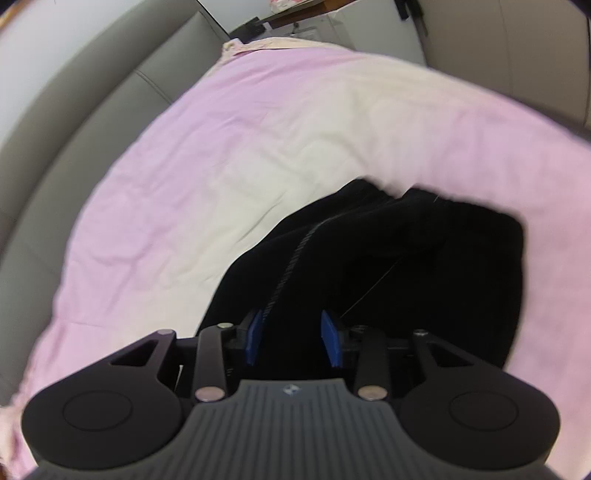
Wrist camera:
Q1. Please tell me the depth of the point at (x=457, y=146) as seen from the camera. (in cm)
A1. 21.4 centimeters

Q2. Kindly provide the distance between the point at (x=377, y=176) and the point at (x=366, y=341). (in cm)
A2. 19.1 centimeters

Q3. Depth of the point at (x=366, y=341) from the viewer, in cm?
A3. 8.2 centimeters

Q4. If I'm looking through this camera, how far away is the point at (x=221, y=102), in cm?
A4. 39.9 centimeters

Q5. Which object lies further away from the lens, the point at (x=377, y=176) or the point at (x=62, y=305)?
A5. The point at (x=62, y=305)

